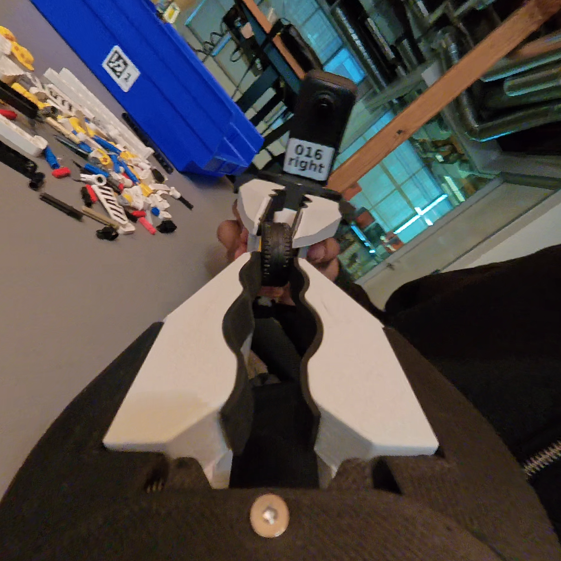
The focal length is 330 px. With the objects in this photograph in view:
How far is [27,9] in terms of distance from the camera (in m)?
0.376

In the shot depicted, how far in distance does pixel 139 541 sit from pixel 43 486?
0.076 ft

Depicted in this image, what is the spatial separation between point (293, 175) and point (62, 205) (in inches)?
7.30

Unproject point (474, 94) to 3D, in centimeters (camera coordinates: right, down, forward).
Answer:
(205.5, -195.9, 359.8)

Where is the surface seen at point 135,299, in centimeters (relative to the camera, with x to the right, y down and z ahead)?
(-9.0, 1.3, 20.1)

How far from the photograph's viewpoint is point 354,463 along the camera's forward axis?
0.059 m

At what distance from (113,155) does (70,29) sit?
0.259 m

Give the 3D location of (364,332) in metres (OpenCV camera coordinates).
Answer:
(0.023, 0.015, 0.092)

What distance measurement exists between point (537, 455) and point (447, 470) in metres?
0.167

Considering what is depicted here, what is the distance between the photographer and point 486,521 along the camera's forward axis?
0.171ft

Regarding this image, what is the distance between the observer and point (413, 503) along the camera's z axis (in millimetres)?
51

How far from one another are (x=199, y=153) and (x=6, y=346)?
34.8 cm

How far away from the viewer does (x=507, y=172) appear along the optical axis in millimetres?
3580

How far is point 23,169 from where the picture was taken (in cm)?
19.2

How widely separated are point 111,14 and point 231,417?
498 mm

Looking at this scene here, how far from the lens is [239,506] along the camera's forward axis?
0.050m

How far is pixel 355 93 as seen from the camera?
0.258m

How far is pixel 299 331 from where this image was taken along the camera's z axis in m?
0.360
